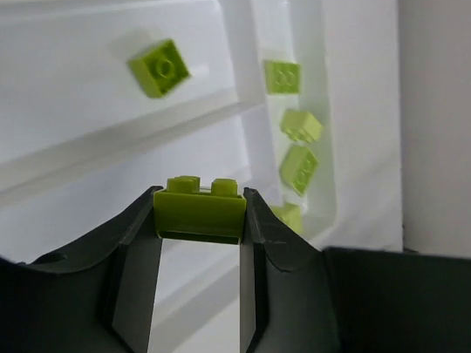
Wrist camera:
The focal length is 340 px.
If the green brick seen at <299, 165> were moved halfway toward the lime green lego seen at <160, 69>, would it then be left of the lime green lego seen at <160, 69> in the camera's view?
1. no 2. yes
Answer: 1
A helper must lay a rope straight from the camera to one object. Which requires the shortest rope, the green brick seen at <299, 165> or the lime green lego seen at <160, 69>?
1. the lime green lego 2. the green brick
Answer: 1
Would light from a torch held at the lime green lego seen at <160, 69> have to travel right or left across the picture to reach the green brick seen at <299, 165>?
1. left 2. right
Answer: 2
